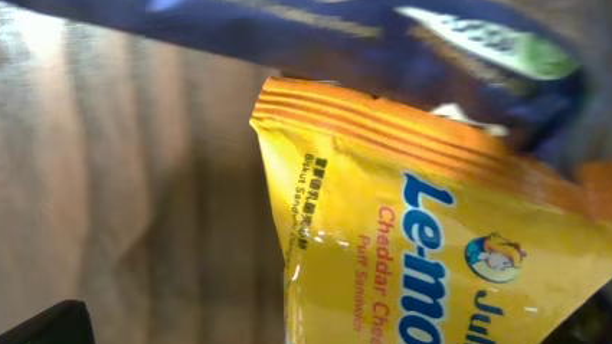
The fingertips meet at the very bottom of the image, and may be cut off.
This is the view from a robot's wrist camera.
Along its own axes, the gripper should go toward the packet located at <451, 248> by 2 cm to the right and 3 cm up.
The move that takes the tool tip to the blue wrapper, in its own frame, is 2 cm to the right, 6 cm up and 1 cm back.
